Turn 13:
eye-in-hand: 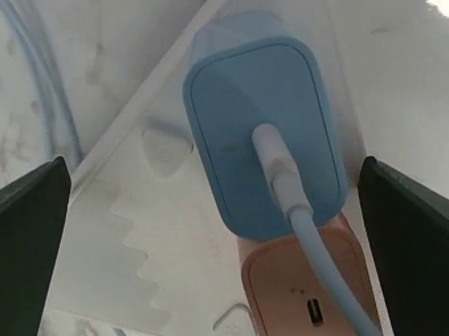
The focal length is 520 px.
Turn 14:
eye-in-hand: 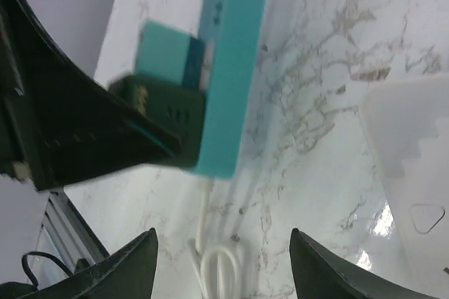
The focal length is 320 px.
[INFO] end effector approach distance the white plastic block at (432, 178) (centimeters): 2.2
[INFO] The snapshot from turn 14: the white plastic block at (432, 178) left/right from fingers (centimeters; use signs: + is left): -10.0
